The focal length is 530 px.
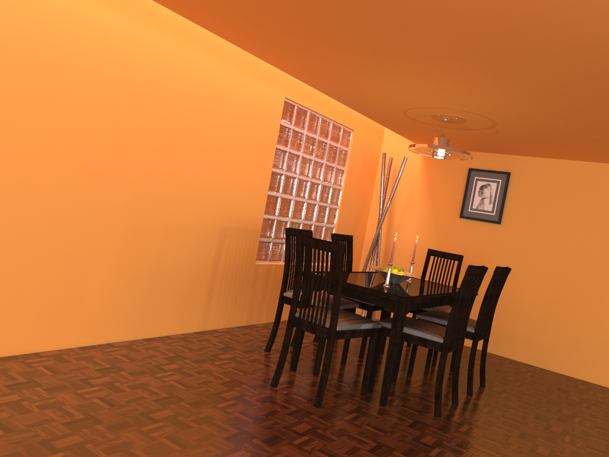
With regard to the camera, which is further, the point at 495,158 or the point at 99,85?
the point at 495,158

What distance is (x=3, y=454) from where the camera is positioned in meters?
1.66

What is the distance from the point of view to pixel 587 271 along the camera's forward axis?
4.19 meters

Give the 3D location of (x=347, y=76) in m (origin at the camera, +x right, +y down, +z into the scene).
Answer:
(0.24, -0.86, 2.99)

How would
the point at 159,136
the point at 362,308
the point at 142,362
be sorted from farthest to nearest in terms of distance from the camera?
1. the point at 362,308
2. the point at 159,136
3. the point at 142,362

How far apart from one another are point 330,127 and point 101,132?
2202 millimetres

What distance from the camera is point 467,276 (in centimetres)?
270

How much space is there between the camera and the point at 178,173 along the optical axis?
3.15m

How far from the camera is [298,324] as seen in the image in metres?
2.69

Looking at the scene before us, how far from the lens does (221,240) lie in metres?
3.56

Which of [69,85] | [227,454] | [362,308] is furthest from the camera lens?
[362,308]

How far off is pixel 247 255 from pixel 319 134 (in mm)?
1225

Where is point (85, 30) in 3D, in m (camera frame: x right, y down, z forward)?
(-1.05, -0.95, 2.53)

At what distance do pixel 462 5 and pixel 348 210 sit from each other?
125 inches

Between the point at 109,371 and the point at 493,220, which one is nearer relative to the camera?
the point at 109,371

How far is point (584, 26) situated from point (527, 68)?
1.71ft

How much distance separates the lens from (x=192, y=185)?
326 centimetres

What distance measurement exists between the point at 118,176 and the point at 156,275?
25.9 inches

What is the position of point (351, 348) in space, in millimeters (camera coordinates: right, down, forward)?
(339, 870, 3827)

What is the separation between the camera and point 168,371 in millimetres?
2678

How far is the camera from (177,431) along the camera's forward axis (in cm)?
204

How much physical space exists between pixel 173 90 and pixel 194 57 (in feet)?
0.83
